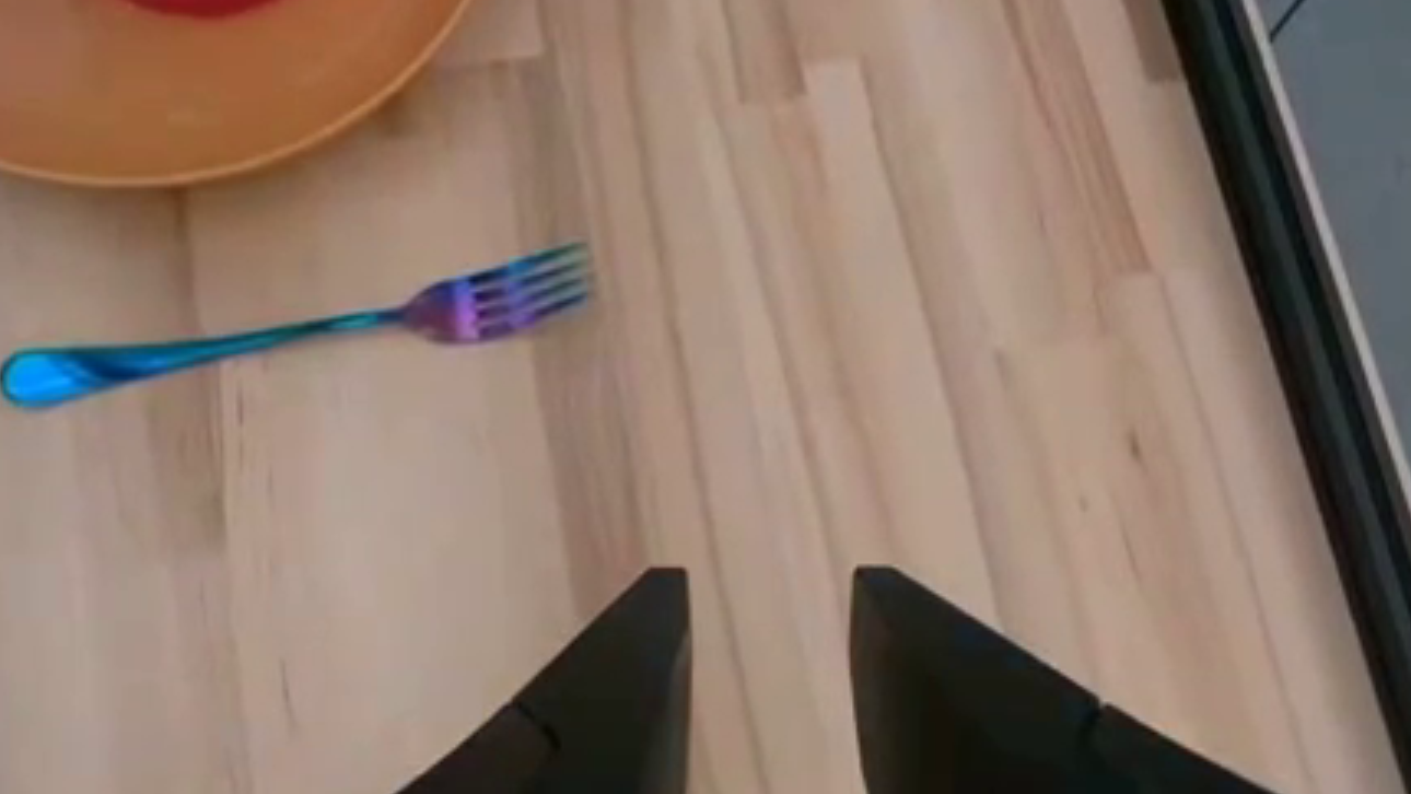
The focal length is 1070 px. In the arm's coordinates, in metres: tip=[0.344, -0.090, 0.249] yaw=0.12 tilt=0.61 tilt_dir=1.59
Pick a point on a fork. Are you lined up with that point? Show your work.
Fork: pixel (484, 306)
Where the gripper would land, going straight down: (657, 676)
Offset right in the picture ≈ -0.063 m
Offset up in the picture ≈ 0.126 m
Picture right, in the arm's axes = (cos(yaw), sin(yaw)) = (cos(0.12), sin(0.12)) = (0.993, 0.120)
Picture up, in the arm's axes = (-sin(yaw), cos(yaw)) = (-0.120, 0.993)
Move = offset right * picture right + offset up * picture up = -0.063 * (0.993, 0.120) + 0.126 * (-0.120, 0.993) = (-0.078, 0.118) m
New position = tip + move = (0.344, -0.090) + (-0.078, 0.118) = (0.266, 0.028) m
Distance to move = sqrt((-0.078)^2 + 0.118^2) = 0.141 m
Lined up (within 0.02 m)? 0.141 >= 0.02, so no
